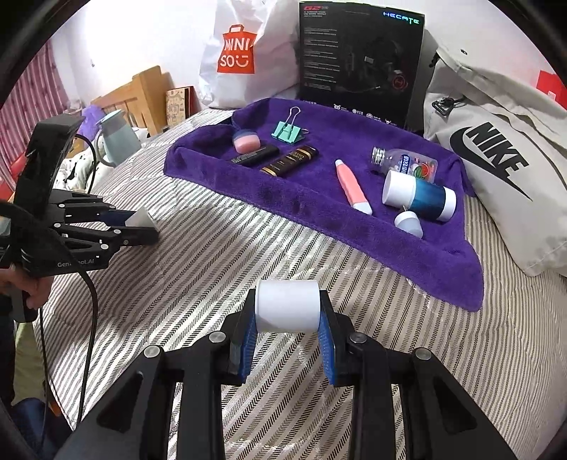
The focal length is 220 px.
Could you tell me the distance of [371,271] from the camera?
168 millimetres

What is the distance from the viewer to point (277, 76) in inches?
12.78

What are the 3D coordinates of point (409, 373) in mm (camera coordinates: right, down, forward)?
(44, 49, 60)

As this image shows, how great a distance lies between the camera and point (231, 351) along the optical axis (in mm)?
73

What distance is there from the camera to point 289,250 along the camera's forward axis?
184 millimetres

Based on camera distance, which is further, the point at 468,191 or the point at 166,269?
the point at 468,191

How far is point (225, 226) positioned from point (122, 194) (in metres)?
0.203

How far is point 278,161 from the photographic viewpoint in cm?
23.8

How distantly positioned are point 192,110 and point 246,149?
2.003 ft

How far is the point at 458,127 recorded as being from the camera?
0.669 ft

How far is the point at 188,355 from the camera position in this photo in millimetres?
66

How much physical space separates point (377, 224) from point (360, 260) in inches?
1.47

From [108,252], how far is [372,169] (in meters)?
0.279

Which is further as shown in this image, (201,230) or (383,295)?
(201,230)

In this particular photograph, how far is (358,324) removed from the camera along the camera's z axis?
0.473 feet

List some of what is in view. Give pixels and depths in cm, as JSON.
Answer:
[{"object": "kettle", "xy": [119, 132], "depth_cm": 45.6}, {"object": "white cylinder", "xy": [287, 305], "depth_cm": 10.1}]

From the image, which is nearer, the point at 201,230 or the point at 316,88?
the point at 201,230

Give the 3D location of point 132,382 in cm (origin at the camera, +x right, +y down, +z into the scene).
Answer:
(-5.2, 4.8, 4.8)
